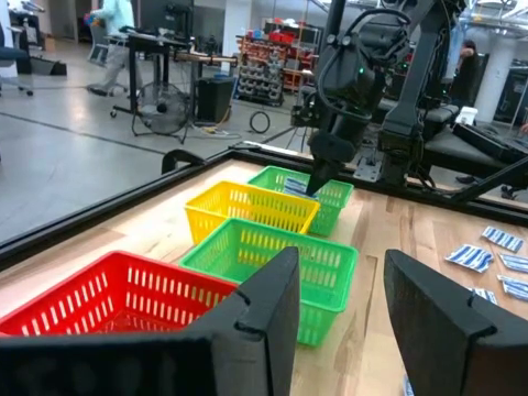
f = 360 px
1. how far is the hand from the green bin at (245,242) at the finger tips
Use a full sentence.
The gap from the gripper tips to the green bin at (245,242) is around 33 cm.
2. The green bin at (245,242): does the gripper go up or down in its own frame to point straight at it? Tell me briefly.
It's down.
